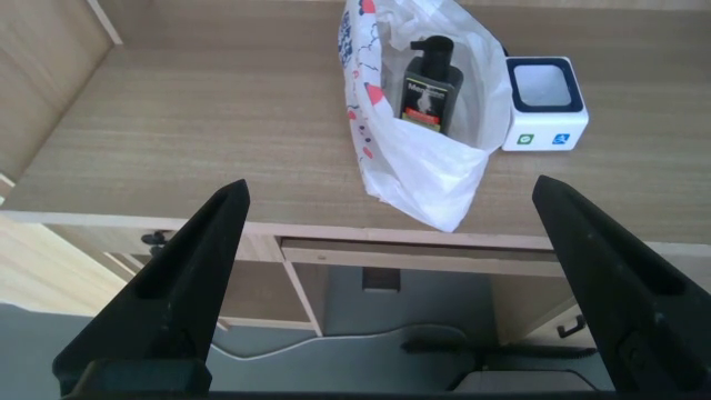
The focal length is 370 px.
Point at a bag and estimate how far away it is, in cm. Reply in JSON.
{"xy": [420, 166], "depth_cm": 33.4}
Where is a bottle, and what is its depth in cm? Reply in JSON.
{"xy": [433, 78], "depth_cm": 38.8}
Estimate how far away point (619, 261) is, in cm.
8.6
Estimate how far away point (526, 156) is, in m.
0.46
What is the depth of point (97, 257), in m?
0.60
